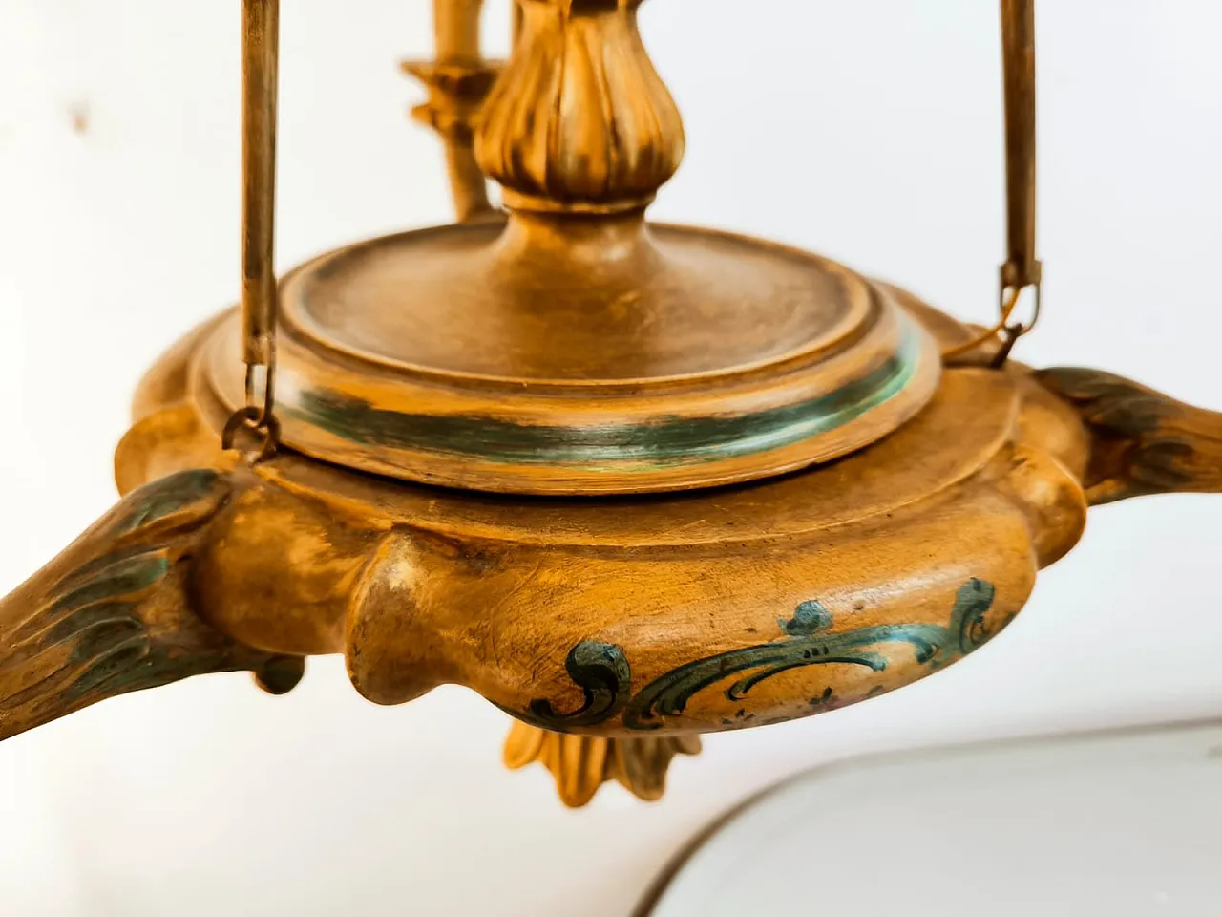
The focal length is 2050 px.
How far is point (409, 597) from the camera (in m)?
0.48
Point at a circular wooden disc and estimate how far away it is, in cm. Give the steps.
Location: (587, 358)
Edges: (210, 353), (938, 363)
Span in the image = sqrt((938 - 210)^2 + (363 - 353)^2) = 728 px
Real span: about 19.0 cm
Distance = focal length * real span / span in the image = 2050 * 19.0 / 728 = 53.5 cm
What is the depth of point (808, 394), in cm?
52.4
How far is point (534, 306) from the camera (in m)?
0.55
